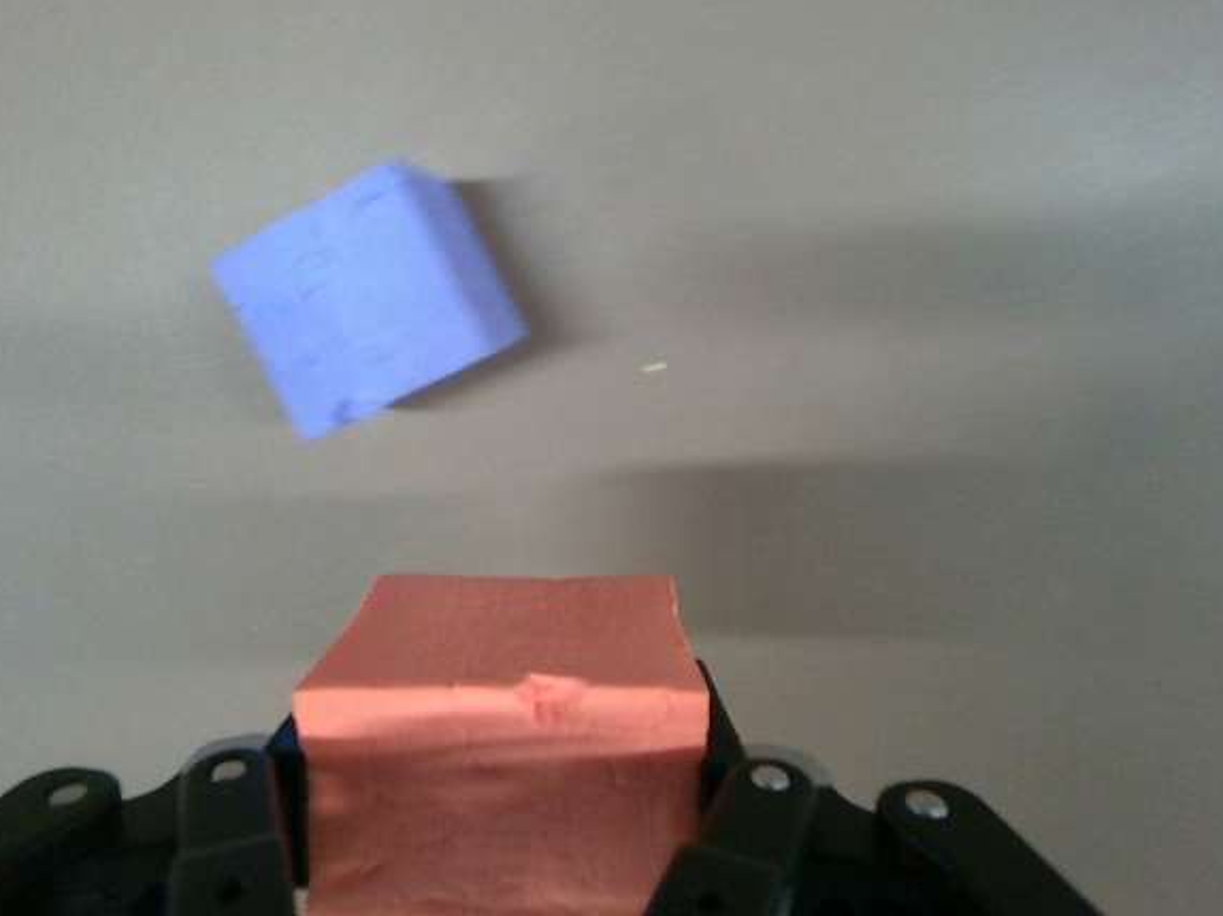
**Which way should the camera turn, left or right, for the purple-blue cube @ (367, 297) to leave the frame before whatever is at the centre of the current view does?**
right

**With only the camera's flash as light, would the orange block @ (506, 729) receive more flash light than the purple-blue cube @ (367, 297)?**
yes

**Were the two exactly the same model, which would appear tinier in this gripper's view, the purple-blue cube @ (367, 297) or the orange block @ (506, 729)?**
the purple-blue cube

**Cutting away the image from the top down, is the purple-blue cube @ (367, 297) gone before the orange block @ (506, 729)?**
yes

